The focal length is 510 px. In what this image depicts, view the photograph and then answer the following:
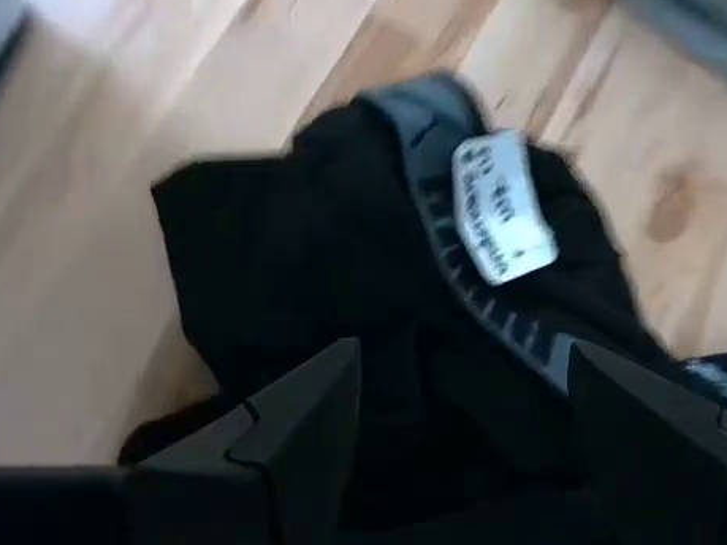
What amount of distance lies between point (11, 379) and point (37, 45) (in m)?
0.128

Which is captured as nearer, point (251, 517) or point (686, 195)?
point (251, 517)

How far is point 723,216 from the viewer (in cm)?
22.1

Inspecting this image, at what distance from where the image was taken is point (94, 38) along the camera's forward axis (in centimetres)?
21.5

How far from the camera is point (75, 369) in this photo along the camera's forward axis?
0.195m

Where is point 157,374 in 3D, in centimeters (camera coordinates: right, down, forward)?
(-7.5, 3.8, 19.6)

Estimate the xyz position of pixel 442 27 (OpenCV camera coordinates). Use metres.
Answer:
(0.036, -0.109, 0.227)

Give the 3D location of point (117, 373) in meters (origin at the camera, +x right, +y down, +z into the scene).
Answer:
(-0.089, 0.037, 0.196)

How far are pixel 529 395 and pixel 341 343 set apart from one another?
8.2 centimetres

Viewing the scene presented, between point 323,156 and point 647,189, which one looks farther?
point 647,189

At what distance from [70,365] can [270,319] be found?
78 millimetres

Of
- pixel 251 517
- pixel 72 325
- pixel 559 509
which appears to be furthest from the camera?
pixel 72 325

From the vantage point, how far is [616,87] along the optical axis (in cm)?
22.8

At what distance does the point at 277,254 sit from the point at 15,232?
0.101m

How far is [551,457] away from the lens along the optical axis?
6.13 inches

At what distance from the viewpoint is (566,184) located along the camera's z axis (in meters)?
0.203

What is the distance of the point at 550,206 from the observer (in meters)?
0.195

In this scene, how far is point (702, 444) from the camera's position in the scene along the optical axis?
59mm

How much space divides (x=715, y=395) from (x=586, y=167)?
0.108 m

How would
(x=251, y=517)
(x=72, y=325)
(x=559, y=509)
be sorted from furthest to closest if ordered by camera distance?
(x=72, y=325) → (x=559, y=509) → (x=251, y=517)

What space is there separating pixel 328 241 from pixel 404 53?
0.336ft

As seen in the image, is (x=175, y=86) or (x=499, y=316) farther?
(x=175, y=86)

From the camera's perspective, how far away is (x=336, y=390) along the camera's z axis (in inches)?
3.23
